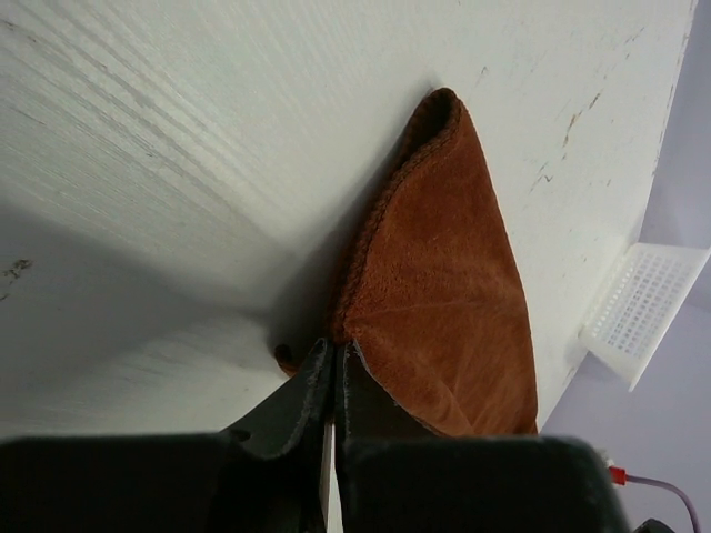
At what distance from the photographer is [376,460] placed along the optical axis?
0.106 feet

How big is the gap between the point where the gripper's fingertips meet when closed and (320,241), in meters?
0.037

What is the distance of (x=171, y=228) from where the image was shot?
0.114 m

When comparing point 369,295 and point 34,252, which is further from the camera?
point 369,295

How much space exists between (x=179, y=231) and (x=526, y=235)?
0.886ft

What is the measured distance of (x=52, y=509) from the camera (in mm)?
30

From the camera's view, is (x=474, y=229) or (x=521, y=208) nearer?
(x=474, y=229)

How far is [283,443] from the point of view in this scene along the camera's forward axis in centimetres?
6.5

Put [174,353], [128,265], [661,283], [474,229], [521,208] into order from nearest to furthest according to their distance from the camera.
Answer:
[128,265] < [174,353] < [474,229] < [521,208] < [661,283]

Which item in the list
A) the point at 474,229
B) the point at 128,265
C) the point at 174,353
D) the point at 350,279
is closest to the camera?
the point at 128,265

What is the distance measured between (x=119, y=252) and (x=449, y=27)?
138 millimetres

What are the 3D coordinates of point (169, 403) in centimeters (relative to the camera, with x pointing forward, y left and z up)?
(13.8, 6.2, -4.3)

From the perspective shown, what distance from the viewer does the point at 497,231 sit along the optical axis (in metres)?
0.244

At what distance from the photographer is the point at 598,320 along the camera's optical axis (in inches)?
28.41

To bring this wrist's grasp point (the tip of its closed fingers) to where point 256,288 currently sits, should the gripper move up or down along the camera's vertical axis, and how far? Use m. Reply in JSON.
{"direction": "up", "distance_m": 0.018}

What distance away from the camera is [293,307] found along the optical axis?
0.163 m

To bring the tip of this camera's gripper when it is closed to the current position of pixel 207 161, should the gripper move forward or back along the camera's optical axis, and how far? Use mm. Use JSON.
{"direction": "back", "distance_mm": 35}

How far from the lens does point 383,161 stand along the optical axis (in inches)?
6.55

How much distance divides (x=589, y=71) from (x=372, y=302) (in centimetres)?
23.0

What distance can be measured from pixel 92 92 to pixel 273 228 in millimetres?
62

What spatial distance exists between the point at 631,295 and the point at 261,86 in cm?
74.9

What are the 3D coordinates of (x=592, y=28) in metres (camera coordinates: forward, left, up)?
(0.255, -0.137, 0.144)

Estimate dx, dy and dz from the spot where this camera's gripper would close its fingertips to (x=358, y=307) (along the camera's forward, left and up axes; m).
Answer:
(0.018, -0.006, 0.010)

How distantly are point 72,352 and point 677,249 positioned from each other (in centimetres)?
81.2

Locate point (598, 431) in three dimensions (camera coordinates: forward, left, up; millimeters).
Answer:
(931, -512, -350)

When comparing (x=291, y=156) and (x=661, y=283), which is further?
(x=661, y=283)

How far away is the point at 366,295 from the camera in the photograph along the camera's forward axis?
168 millimetres
